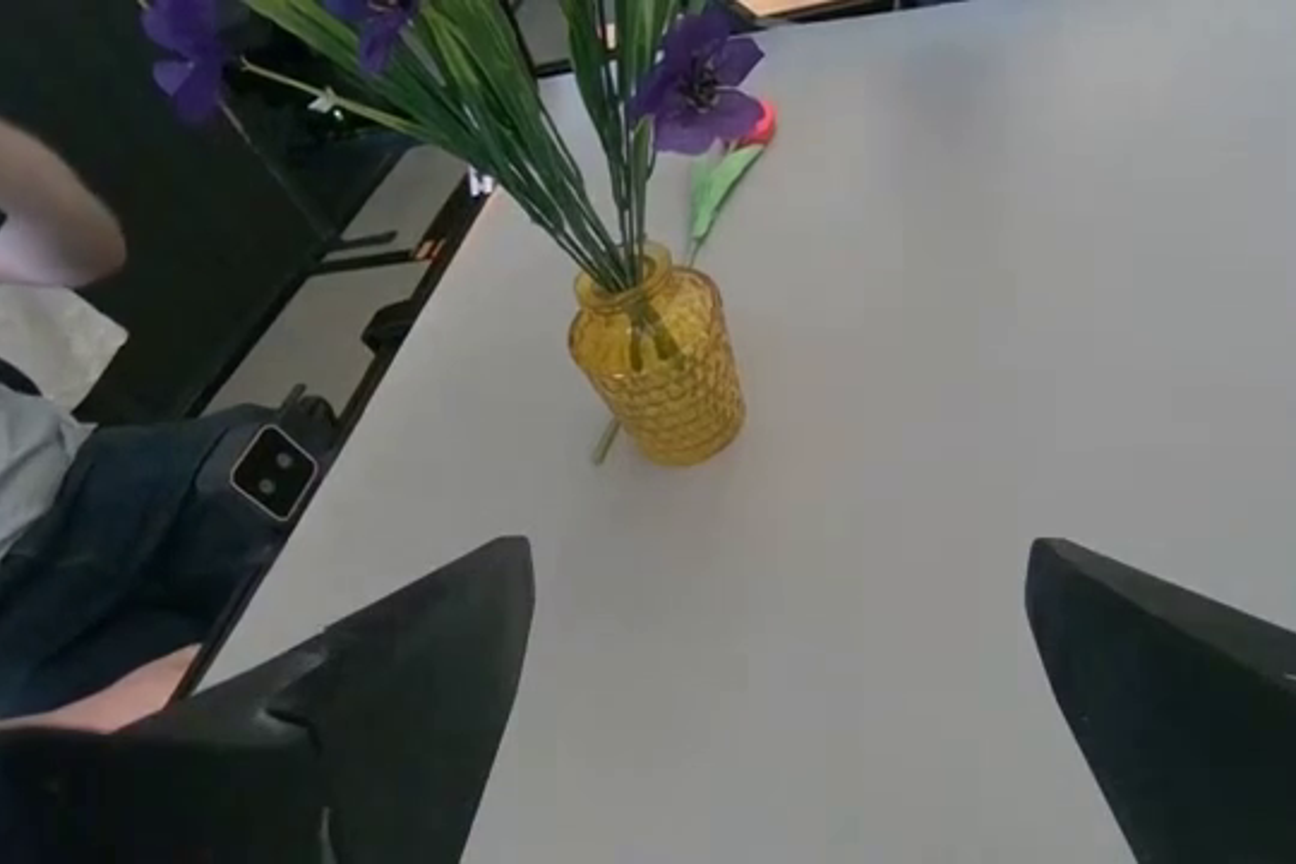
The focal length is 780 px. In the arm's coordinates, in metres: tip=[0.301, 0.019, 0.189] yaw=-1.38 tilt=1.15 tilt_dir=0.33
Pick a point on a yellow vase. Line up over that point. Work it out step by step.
Yellow vase: at (649, 339)
Spot straight below the gripper: below the image
Offset right in the image: about -0.072 m
Offset up in the image: about 0.202 m
Image right, in the arm's axes = (cos(yaw), sin(yaw)) = (cos(-1.38), sin(-1.38)) = (0.190, -0.982)
Image up, in the arm's axes = (-sin(yaw), cos(yaw)) = (0.982, 0.190)
Move = offset right * image right + offset up * image up = -0.072 * (0.190, -0.982) + 0.202 * (0.982, 0.190) = (0.185, 0.109) m
New position = tip + move = (0.301, 0.019) + (0.185, 0.109) = (0.486, 0.128) m
Length of the move = sqrt(0.185^2 + 0.109^2) = 0.215 m
Lined up before the move (within 0.02 m)? 0.215 >= 0.02, so no
